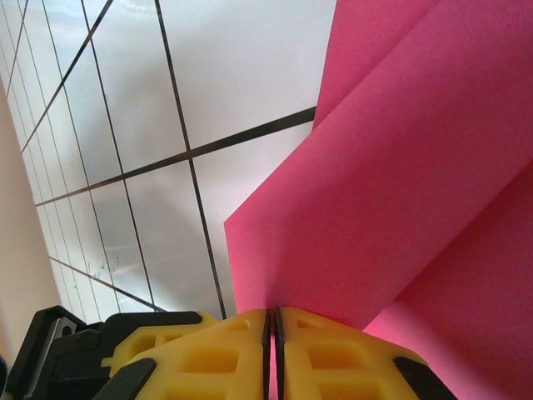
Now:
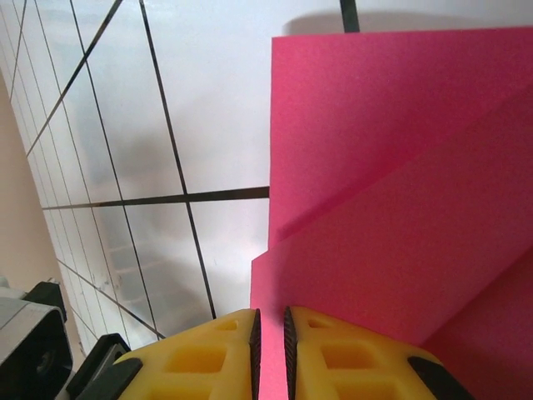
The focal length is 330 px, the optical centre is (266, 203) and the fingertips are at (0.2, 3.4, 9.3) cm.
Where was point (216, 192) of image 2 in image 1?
[221, 140]
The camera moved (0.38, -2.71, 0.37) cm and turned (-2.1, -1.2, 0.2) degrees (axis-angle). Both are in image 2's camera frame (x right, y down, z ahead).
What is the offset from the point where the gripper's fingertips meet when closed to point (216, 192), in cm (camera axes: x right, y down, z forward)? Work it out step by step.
Same point in image 1: (221, 140)
Lens distortion: small
Corrected for the turn = (221, 140) rotated by (2.1, 1.2, -0.2) degrees = (227, 128)
Parallax in y = 128 - 192 = -64 px
Pixels from centre = 128 - 203 = -75 px
Depth = (focal length × move down - pixels from centre × move ahead) / parallax = (330 × (-2.71) - (-75) × 0.37) / (-64) = (-894.3 - (-27.75)) / (-64) = -866.55 / (-64) = 13.5 cm
Right of the camera = (x - centre x) × depth / focal length = (216 - 266) × 13.5 / 330 = -2.0 cm
Down from the camera = (y - centre y) × depth / focal length = (192 - 203) × 13.5 / 330 = -0.5 cm
From the fingertips = (right, down, depth) - fingertips = (-2.0, -0.5, 13.5) - (0.2, 3.4, 9.3) = (-2.2, -3.9, 4.2) cm
Between the fingers? no
